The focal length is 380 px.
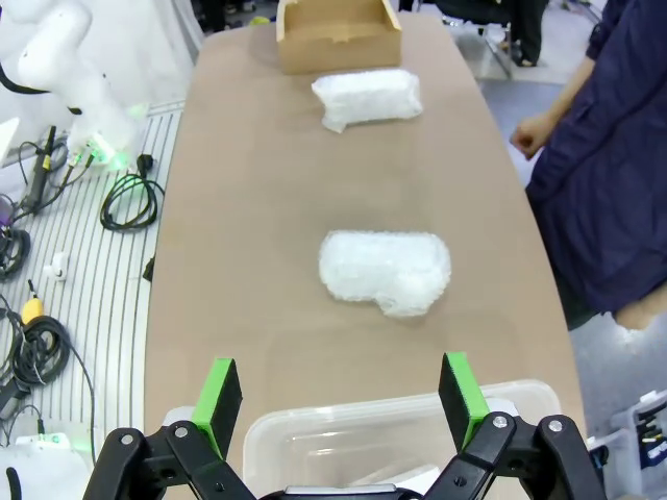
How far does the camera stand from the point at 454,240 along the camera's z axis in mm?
534

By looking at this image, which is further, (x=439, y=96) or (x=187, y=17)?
(x=187, y=17)

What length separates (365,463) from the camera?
16.29 inches

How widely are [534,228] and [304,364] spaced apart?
1.303 ft

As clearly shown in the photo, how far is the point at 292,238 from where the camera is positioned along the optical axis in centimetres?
55.0

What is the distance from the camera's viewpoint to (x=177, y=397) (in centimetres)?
45.6

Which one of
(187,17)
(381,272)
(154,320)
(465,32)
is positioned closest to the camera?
(381,272)

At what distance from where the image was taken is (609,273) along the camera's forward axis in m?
0.497

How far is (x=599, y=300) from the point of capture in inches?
21.75

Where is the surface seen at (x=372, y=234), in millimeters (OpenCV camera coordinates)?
(47, -28, 460)

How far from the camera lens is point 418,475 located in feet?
1.130

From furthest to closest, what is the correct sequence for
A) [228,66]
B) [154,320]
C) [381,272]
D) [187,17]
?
[187,17], [228,66], [154,320], [381,272]

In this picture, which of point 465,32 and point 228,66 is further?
point 465,32

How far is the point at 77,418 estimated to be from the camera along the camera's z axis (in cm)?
55.8

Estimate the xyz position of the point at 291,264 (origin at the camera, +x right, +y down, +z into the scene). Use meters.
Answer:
(-0.060, 0.009, 0.532)

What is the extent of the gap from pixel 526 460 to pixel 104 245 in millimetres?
847

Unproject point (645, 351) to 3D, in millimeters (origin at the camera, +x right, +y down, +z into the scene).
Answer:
(1384, 416, 1239)

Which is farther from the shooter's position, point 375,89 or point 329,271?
point 375,89

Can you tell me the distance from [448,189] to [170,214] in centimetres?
45.1

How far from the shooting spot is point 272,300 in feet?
1.672

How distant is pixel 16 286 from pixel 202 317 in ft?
2.037

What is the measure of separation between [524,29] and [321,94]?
205.7 centimetres

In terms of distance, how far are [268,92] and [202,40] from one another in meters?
1.818
